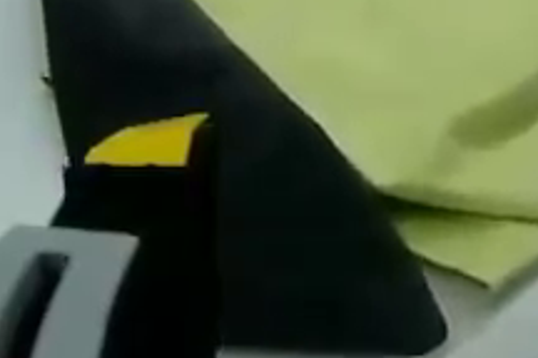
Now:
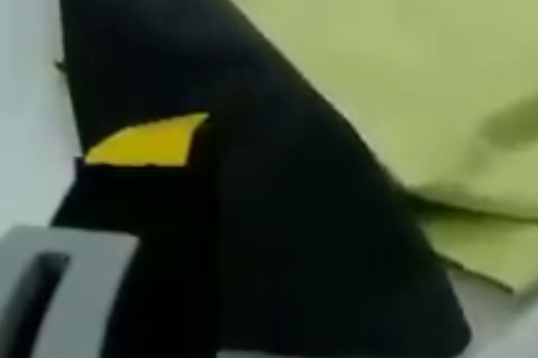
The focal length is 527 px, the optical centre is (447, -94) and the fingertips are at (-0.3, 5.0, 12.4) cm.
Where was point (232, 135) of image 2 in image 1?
[224, 137]
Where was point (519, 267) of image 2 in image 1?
[494, 263]
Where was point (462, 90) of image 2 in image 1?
[431, 92]
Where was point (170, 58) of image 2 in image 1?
[150, 69]
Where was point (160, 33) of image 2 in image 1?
[140, 46]
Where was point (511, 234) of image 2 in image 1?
[487, 231]
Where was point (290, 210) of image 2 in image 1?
[267, 210]
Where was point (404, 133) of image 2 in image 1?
[374, 134]
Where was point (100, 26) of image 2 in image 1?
[84, 40]
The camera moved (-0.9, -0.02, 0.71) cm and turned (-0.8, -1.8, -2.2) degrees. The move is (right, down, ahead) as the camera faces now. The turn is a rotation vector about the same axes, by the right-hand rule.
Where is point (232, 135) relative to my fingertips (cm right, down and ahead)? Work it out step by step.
Match in image 1: (224, 137)
Lens distortion: too large to triangulate
Depth by eye ≈ 14.7 cm
Right of the camera ≈ -6.9 cm
Down from the camera ≈ 7.4 cm
From the fingertips = (right, down, depth) − fingertips = (-6.9, 7.4, 14.7) − (-0.3, 5.0, 12.4) = (-6.6, 2.4, 2.3) cm
Would closing now pinch that exact spot? no
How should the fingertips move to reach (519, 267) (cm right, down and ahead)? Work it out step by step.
Match in image 1: (494, 263)
Lens distortion: too large to triangulate
Depth by eye ≈ 16.0 cm
Right of the camera ≈ 2.7 cm
Down from the camera ≈ 13.4 cm
From the fingertips = (right, down, depth) − fingertips = (2.7, 13.4, 16.0) − (-0.3, 5.0, 12.4) = (3.0, 8.4, 3.6) cm
Would closing now pinch that exact spot? no
